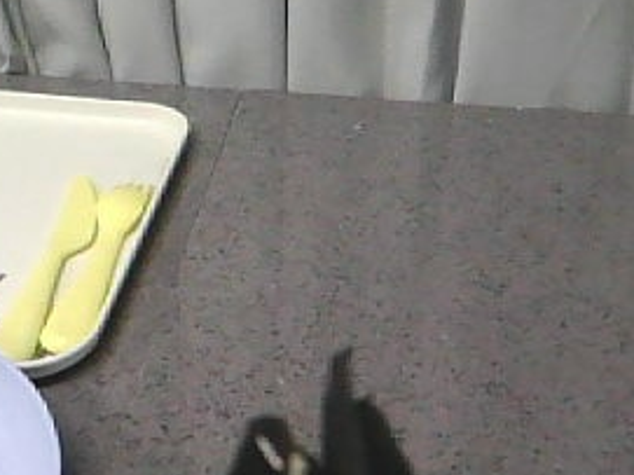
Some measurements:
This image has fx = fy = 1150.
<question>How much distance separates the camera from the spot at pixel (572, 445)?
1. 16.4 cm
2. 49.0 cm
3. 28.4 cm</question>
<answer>2.</answer>
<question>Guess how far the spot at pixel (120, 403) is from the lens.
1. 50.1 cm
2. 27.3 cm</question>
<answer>1.</answer>
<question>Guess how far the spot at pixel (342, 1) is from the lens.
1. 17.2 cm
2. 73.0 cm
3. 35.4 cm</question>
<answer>2.</answer>
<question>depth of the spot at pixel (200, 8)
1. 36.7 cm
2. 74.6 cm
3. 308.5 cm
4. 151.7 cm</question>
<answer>2.</answer>
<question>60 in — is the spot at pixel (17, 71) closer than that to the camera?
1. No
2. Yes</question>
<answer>2.</answer>
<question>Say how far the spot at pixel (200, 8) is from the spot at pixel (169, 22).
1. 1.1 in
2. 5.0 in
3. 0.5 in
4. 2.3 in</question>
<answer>1.</answer>
